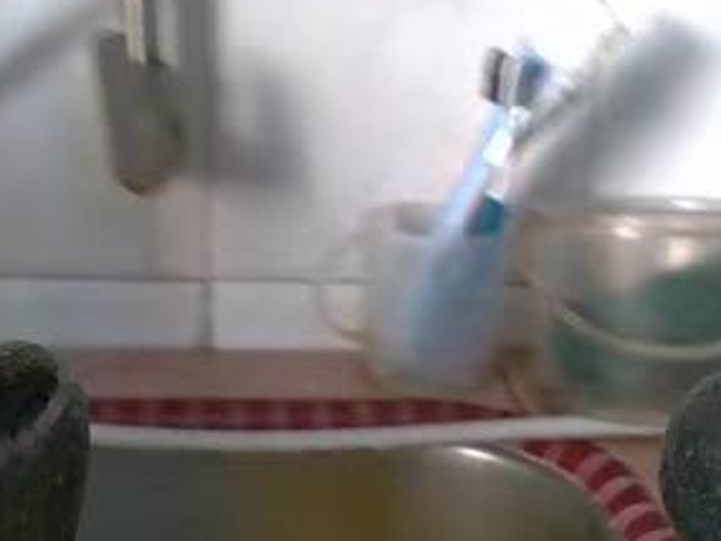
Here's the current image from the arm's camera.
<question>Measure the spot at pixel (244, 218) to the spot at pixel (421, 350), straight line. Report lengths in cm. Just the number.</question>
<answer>11.4</answer>
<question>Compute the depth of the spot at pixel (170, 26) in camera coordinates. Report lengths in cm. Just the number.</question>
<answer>48.0</answer>
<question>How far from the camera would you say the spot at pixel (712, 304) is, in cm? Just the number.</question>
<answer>42.7</answer>
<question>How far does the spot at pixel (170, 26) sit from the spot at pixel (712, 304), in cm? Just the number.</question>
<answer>27.2</answer>
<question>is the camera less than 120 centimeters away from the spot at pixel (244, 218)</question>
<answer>yes</answer>
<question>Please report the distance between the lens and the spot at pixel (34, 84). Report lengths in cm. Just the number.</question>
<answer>48.0</answer>
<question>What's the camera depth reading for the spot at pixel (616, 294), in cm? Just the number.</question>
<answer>42.6</answer>
